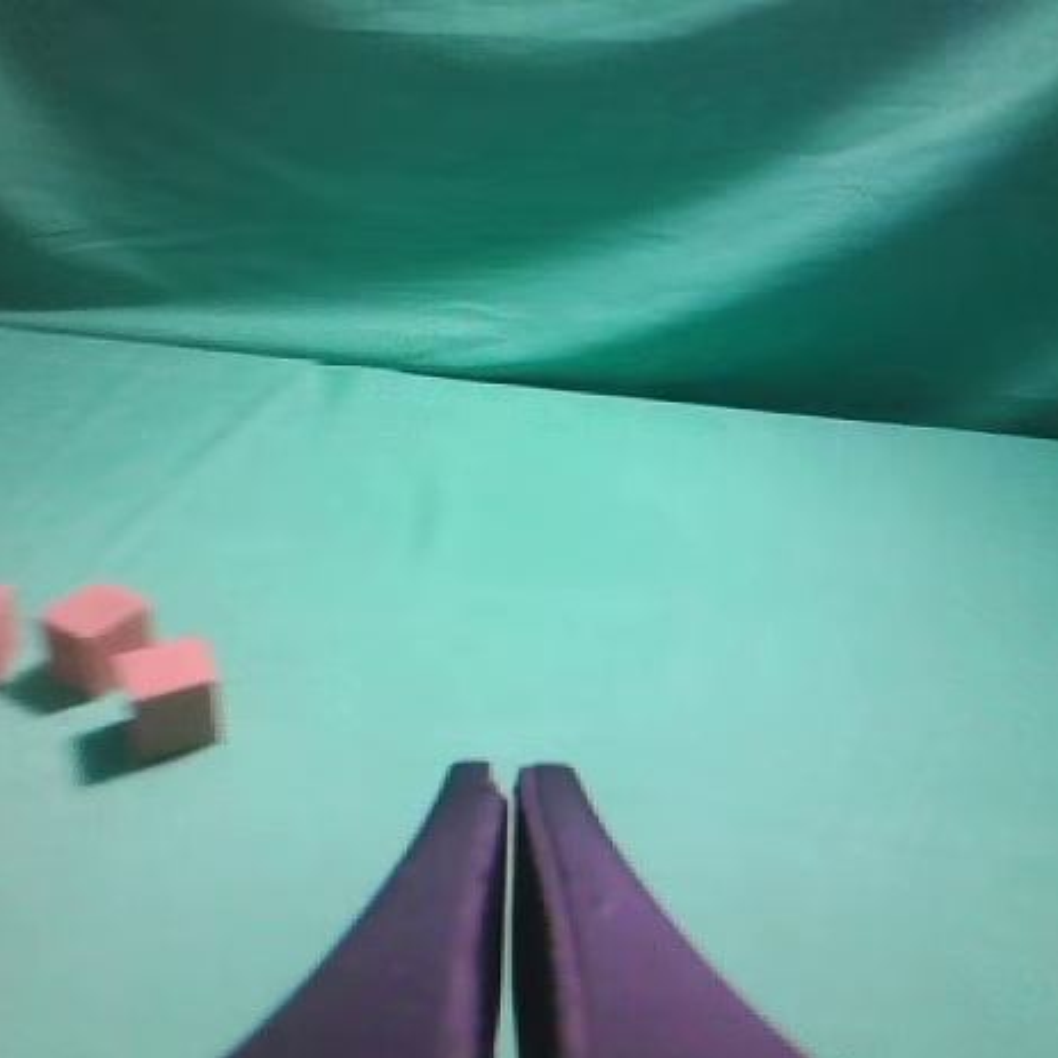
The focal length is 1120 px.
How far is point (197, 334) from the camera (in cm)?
77.4
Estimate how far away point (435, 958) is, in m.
0.08
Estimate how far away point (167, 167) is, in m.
0.73
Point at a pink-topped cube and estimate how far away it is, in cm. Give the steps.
Position in the image: (103, 622)
Edge pixels: (55, 677), (129, 590)
Apparent size = sqrt((129 - 55)**2 + (677 - 590)**2) = 114 px
Actual size ~ 4.3 cm
Distance = focal length * actual size / apparent size = 1120 * 4.3 / 114 = 42.2 cm
